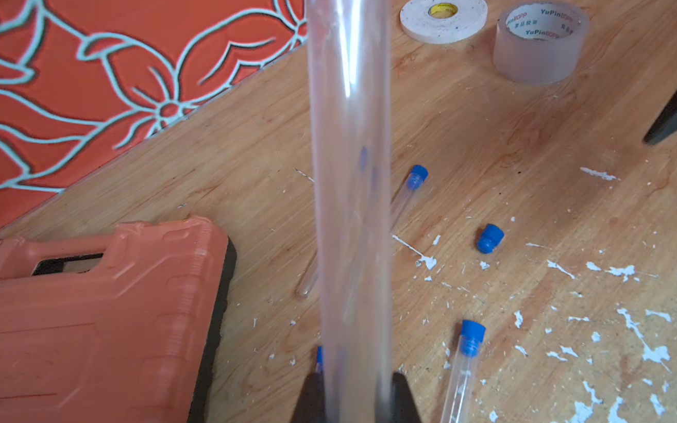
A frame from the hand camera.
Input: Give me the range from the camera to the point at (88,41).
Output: The depth is 15.7 inches.
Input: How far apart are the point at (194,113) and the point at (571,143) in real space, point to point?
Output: Somewhere around 17.8 inches.
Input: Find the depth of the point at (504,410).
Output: Around 8.6 inches.
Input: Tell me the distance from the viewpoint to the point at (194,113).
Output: I'd say 18.8 inches.
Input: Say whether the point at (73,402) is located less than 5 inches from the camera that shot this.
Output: No.
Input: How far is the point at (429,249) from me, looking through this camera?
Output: That's 11.5 inches.
